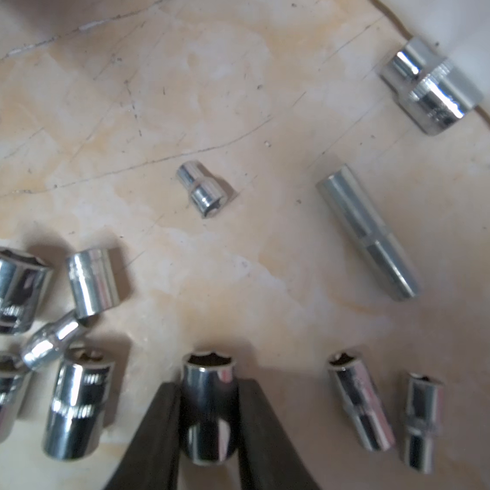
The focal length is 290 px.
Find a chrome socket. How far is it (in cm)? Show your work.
Position in the image: (85, 371)
Opposite edges: (52, 398), (104, 409)
Size in pixels = sqrt((104 - 52)^2 + (409 - 398)^2) = 53 px
Actual size: about 1.6 cm
Depth = focal length * actual size / size in pixels = 290 * 1.6 / 53 = 8.8 cm
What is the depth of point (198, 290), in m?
0.103
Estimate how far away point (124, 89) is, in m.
0.110
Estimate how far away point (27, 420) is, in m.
0.100
